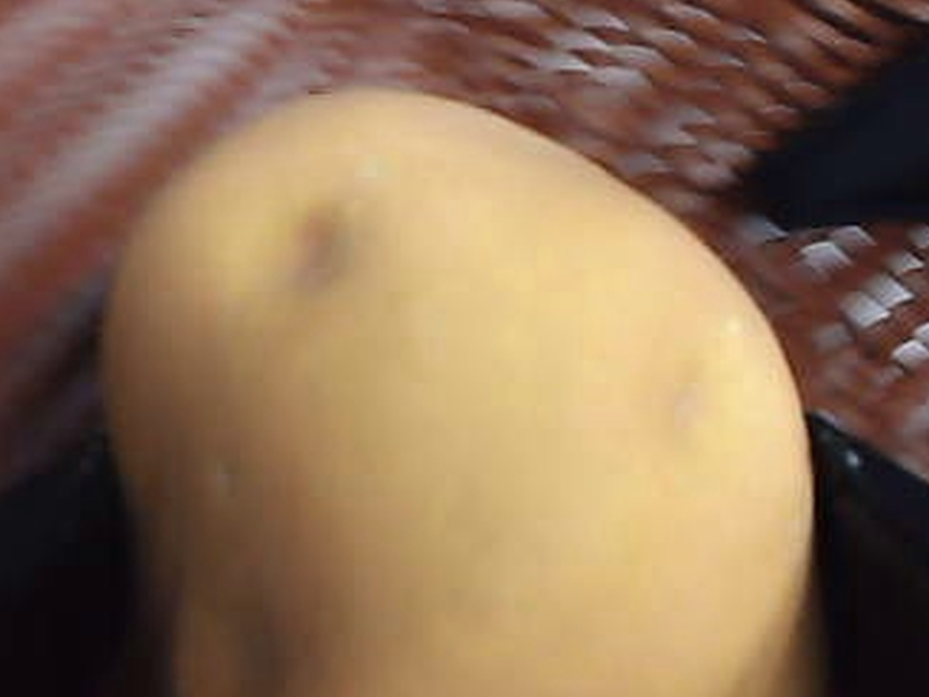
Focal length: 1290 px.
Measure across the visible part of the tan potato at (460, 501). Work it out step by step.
True span: about 5.5 cm
Edges: (137, 540), (810, 459)
Apparent span = sqrt((810 - 137)^2 + (540 - 459)^2) = 678 px
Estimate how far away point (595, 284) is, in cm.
10.1
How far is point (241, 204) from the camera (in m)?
0.11
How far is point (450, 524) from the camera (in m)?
0.09
